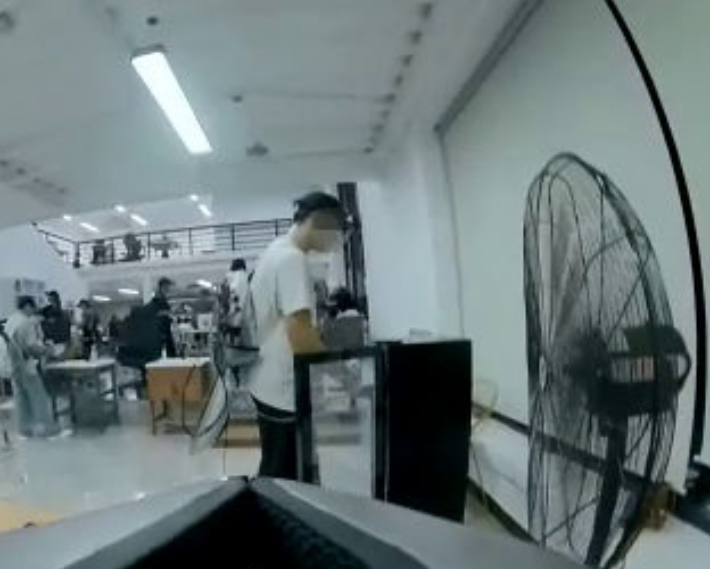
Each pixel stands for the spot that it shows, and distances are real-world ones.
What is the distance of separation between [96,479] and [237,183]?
10.567 ft

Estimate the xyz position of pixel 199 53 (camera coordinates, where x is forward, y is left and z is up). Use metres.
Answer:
(1.857, 0.909, 1.538)

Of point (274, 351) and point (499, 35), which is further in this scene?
point (499, 35)

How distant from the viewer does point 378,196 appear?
157.84 inches

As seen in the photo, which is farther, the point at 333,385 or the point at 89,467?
the point at 89,467

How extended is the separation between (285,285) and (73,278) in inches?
161.50

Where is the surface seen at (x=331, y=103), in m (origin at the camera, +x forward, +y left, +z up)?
(2.775, 0.141, 1.525)

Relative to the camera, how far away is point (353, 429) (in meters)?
1.289

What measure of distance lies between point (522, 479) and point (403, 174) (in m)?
2.518

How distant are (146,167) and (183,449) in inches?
118.08

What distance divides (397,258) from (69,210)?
3.833 metres

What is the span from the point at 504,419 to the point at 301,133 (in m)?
2.935

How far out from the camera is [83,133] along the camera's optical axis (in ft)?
7.355

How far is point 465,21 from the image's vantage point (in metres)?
1.671

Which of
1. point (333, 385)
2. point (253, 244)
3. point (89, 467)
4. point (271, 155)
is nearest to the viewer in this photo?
point (333, 385)

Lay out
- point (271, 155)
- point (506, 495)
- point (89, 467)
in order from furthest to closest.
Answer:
point (271, 155), point (89, 467), point (506, 495)

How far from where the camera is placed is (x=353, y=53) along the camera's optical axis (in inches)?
86.78

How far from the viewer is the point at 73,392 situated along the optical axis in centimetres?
302.1

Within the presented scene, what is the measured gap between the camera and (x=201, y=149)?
246.2 centimetres

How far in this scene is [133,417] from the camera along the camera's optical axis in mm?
3294

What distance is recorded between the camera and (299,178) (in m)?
3.703

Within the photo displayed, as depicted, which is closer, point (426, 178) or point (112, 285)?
point (426, 178)

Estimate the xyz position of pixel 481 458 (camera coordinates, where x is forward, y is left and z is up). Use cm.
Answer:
(196.8, -80.5, -101.7)
